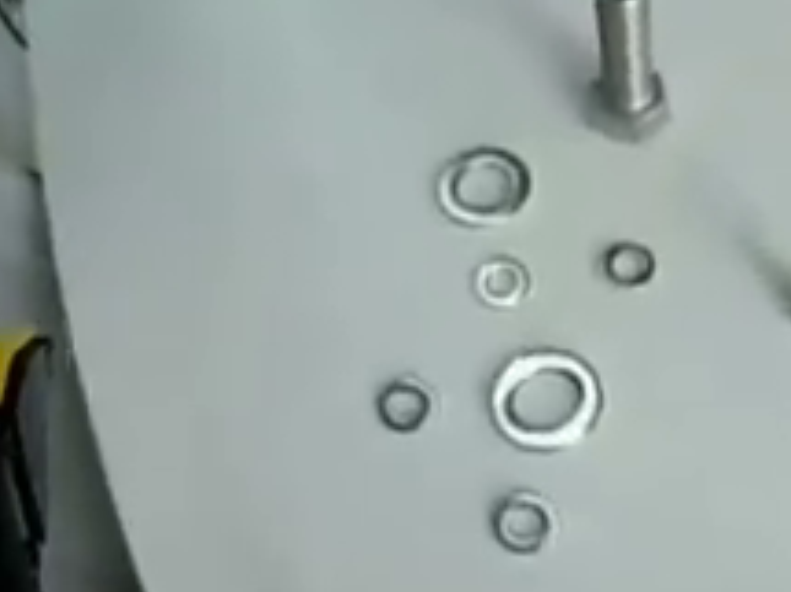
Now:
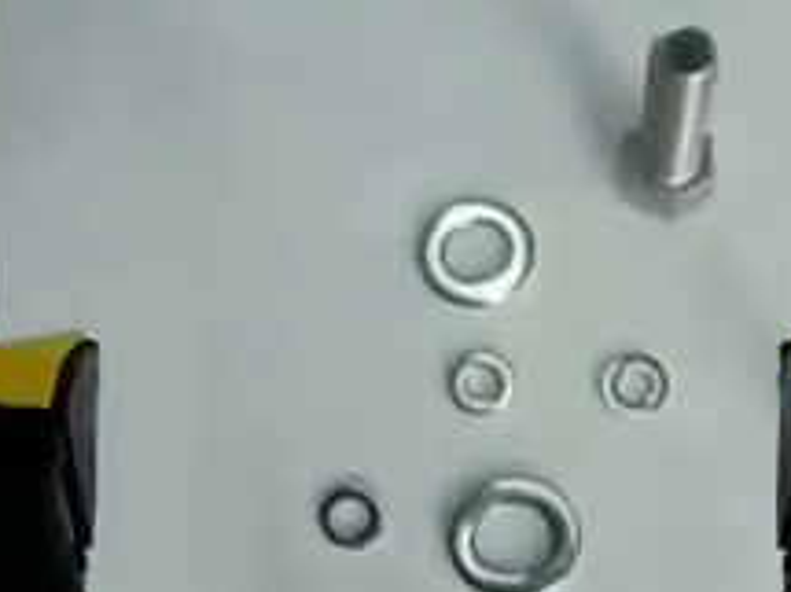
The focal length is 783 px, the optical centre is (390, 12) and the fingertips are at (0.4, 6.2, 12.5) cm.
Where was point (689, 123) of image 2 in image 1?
[635, 48]
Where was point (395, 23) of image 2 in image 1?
[396, 27]
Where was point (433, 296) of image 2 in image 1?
[450, 224]
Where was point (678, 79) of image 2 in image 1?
[617, 8]
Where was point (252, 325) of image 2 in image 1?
[302, 267]
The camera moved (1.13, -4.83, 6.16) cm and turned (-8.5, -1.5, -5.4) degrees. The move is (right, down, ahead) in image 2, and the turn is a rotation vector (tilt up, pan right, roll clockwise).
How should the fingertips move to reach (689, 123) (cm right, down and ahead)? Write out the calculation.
Same point in image 1: (635, 48)
Lens distortion: large, but it has little effect on this depth
With the camera's turn undone = (635, 48) rotated by (8.5, 1.5, 5.4) degrees = (659, -44)
Disparity in y = -44 - 123 = -167 px
Pixels from centre = -44 - 12 = -56 px
Depth = (focal length * move down - pixels from centre * move ahead) / disparity = (783 * (-4.83) - (-56) * 6.16) / (-167) = (-3781.89 - (-344.96)) / (-167) = -3436.93 / (-167) = 20.6 cm
Right of the camera ~ 8.4 cm
Down from the camera ~ 3.1 cm
From the fingertips = (right, down, depth) - fingertips = (8.4, 3.1, 20.6) - (0.4, 6.2, 12.5) = (8.0, -3.1, 8.1) cm
If I closed now, would that point be between the fingertips? no
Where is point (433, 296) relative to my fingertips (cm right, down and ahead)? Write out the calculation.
Same point in image 1: (450, 224)
Lens distortion: small
With the camera's turn undone = (450, 224) rotated by (8.5, 1.5, 5.4) degrees = (454, 109)
Disparity in y = 109 - 296 = -187 px
Pixels from centre = 109 - 12 = 97 px
Depth = (focal length * move down - pixels from centre * move ahead) / disparity = (783 * (-4.83) - 97 * 6.16) / (-187) = (-3781.89 - 597.52) / (-187) = -4379.41 / (-187) = 23.4 cm
Right of the camera ~ 1.3 cm
Down from the camera ~ 8.9 cm
From the fingertips = (right, down, depth) - fingertips = (1.3, 8.9, 23.4) - (0.4, 6.2, 12.5) = (0.9, 2.7, 10.9) cm
If I closed now, would that point be between the fingertips? no
